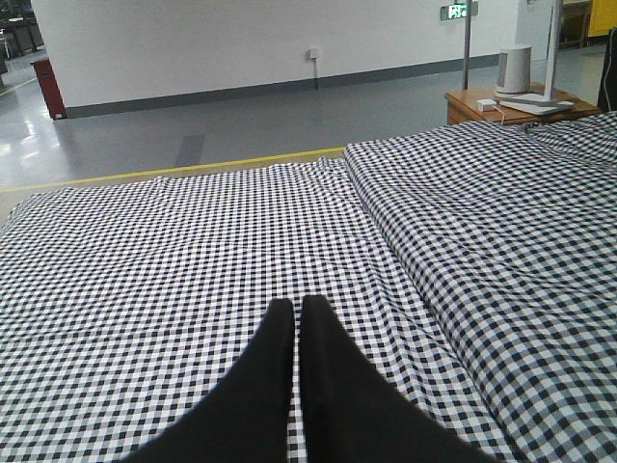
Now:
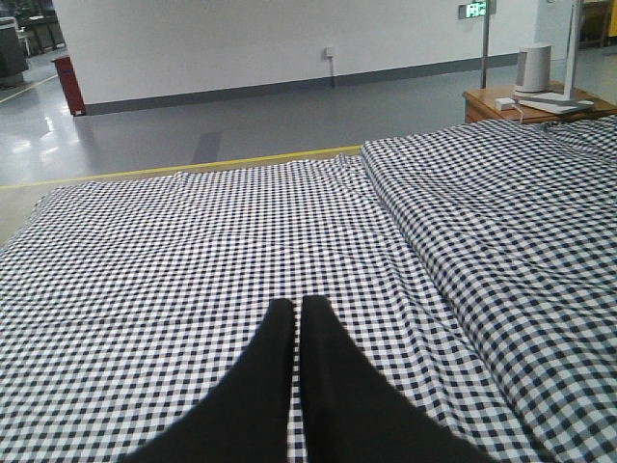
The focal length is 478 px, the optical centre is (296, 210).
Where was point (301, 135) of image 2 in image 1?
[285, 137]
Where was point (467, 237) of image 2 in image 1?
[449, 242]
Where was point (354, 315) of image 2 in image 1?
hidden
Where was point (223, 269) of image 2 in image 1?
[202, 277]
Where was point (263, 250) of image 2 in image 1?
[244, 257]
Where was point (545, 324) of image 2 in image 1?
[527, 331]
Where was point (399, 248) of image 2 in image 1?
[381, 253]
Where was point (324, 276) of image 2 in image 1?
[306, 283]
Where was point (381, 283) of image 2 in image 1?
[363, 289]
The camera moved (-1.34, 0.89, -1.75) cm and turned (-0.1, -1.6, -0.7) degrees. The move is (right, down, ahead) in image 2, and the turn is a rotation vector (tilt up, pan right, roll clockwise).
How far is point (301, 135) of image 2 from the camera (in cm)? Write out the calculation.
In image 1: (285, 137)
Lens distortion: small
Corrected for the turn = (285, 137) rotated by (0.1, 1.6, 0.7) degrees = (299, 136)
Parallax in x = 299 − 301 = -2 px, too small to triangulate
Depth by eye ≈ 347.4 cm
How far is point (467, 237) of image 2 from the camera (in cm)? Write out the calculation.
In image 1: (449, 242)
Lens distortion: small
Corrected for the turn = (449, 242) rotated by (0.1, 1.6, 0.7) degrees = (463, 243)
Parallax in y = 243 − 237 = 6 px, too small to triangulate
Depth by eye ≈ 87.0 cm
